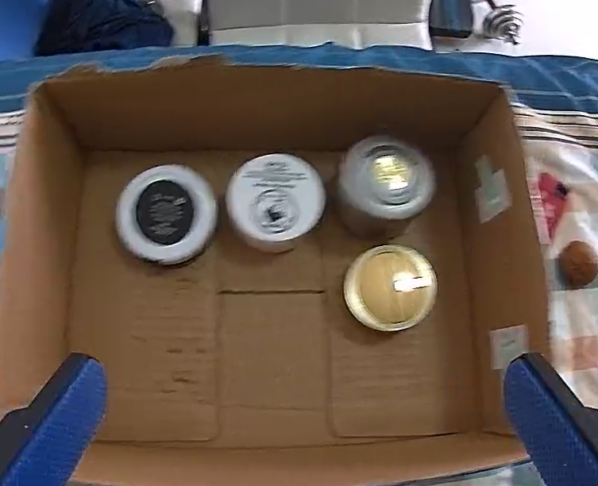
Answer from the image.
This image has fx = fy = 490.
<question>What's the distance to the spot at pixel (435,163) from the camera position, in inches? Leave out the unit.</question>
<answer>15.2</answer>
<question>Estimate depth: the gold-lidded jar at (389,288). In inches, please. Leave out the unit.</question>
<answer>13.0</answer>
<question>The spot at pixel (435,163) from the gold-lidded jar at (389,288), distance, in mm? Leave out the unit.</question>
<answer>123</answer>
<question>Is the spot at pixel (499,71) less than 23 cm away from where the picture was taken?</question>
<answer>No.</answer>
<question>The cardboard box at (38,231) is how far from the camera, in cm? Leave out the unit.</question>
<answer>28.7</answer>
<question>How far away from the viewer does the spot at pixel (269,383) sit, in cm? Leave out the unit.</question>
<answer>33.5</answer>
